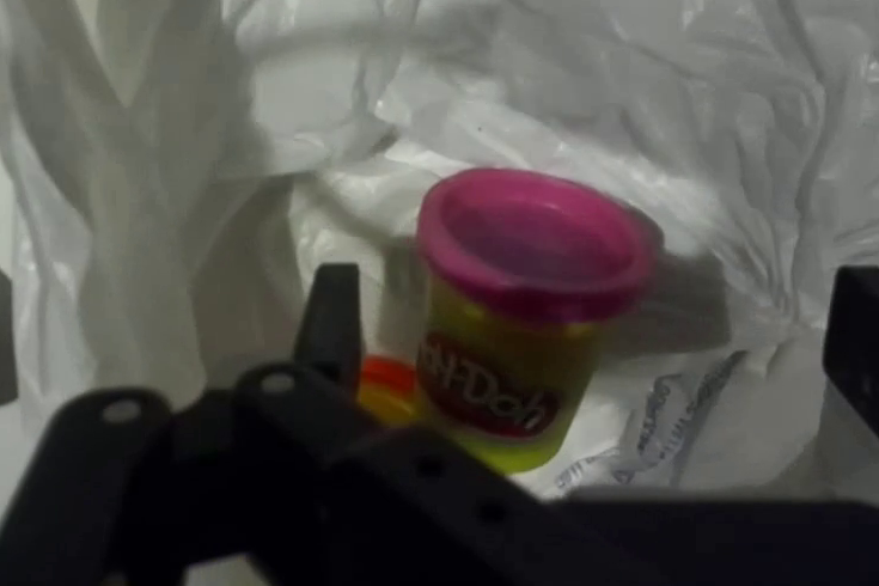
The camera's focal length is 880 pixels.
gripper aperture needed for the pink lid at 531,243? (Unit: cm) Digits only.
5.1
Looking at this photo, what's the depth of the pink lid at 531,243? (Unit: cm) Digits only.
19.7
